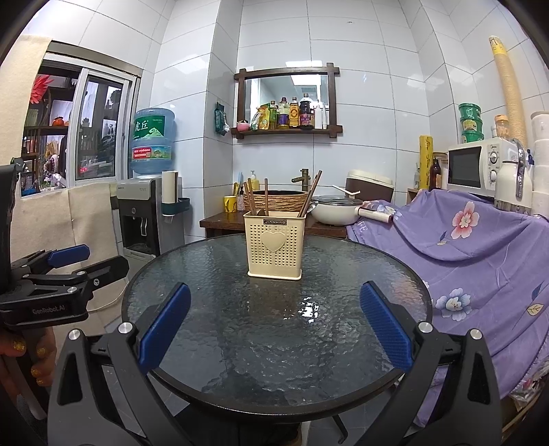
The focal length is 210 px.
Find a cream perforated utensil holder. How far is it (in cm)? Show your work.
Position in the image: (273, 237)
Edges: (246, 242), (302, 246)
Span in pixels = sqrt((302 - 246)^2 + (246 - 242)^2) = 56 px
Physical span: about 13.2 cm
Depth = focal length * physical span / span in pixels = 210 * 13.2 / 56 = 49.5 cm
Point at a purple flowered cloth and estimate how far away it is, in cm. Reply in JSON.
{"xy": [452, 242], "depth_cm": 59.8}
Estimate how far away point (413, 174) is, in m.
1.24
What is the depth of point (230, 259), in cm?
62.5
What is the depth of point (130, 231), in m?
1.07
